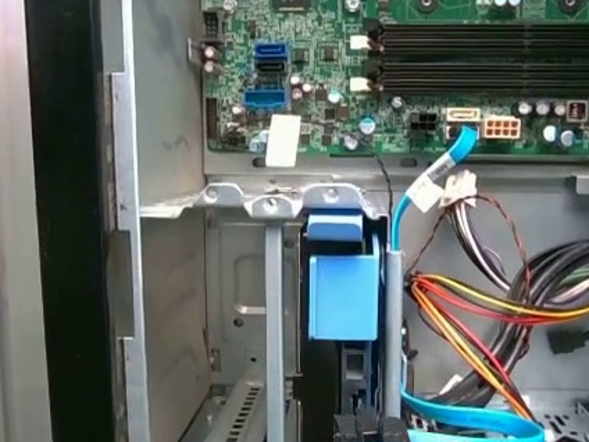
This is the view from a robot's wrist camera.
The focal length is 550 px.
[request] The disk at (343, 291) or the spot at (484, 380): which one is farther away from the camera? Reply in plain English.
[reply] In this photo, of the disk at (343, 291) and the spot at (484, 380), the more distant one is the spot at (484, 380).
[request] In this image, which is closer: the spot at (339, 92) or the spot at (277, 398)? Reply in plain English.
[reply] In this photo, of the spot at (339, 92) and the spot at (277, 398), the one closer to the camera is the spot at (277, 398).
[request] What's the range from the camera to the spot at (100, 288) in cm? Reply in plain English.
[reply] In this image, the depth of the spot at (100, 288) is roughly 15.7 cm.
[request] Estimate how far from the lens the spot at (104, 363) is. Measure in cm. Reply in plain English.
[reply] In camera coordinates, the spot at (104, 363) has a depth of 16.0 cm.
